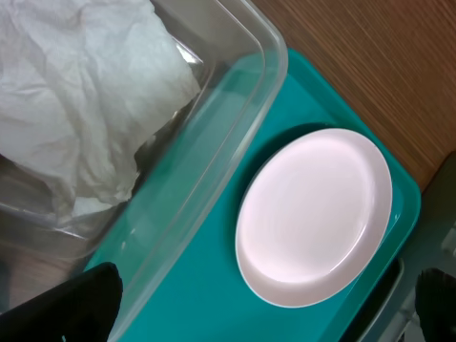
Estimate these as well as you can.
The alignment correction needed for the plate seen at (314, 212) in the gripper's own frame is 5 cm to the right and 11 cm down.
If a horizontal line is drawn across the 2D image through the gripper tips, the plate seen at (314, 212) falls above it.
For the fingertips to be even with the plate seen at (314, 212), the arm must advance 20 cm.
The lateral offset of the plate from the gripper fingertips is 5 cm to the right.
